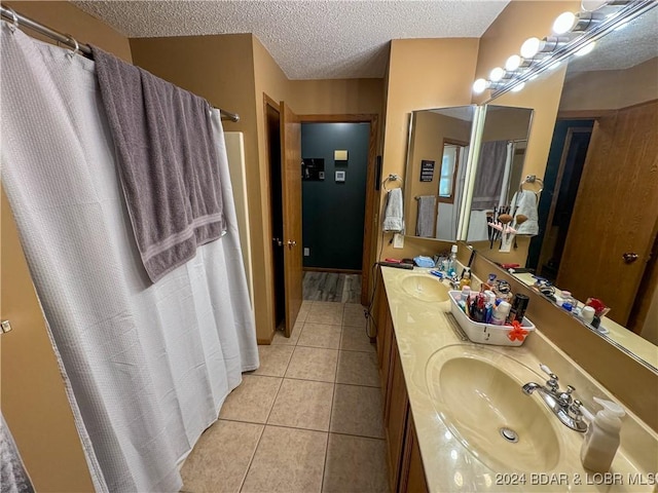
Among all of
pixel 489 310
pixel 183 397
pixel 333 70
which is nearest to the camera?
pixel 489 310

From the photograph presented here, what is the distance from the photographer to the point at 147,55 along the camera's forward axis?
5.87 ft

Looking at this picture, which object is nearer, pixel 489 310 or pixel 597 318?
pixel 597 318

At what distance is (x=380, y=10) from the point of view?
1.45 metres

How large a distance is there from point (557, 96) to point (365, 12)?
1145mm

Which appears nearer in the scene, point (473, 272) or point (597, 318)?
point (597, 318)

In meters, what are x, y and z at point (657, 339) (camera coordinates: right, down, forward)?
(0.87, 0.25, 0.65)

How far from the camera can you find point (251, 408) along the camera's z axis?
167cm

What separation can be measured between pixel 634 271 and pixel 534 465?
2.06ft

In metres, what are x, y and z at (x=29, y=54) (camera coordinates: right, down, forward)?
(-0.79, -0.51, 0.65)

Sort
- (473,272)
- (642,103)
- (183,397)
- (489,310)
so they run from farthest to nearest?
(473,272) → (183,397) → (489,310) → (642,103)

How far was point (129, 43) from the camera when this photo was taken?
5.83ft

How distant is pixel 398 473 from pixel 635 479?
729mm

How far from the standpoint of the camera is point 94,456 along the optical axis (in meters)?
0.80

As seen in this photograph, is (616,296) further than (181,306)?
No

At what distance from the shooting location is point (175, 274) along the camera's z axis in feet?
3.94

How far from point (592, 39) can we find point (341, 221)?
3.00m

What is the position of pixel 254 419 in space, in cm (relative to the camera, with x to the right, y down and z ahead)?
(-48, 111, 159)

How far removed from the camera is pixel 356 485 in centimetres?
125

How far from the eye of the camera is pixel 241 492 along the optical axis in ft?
4.01

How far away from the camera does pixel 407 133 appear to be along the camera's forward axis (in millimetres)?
1900

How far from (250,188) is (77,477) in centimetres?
167

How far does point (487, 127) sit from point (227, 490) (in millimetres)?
2532
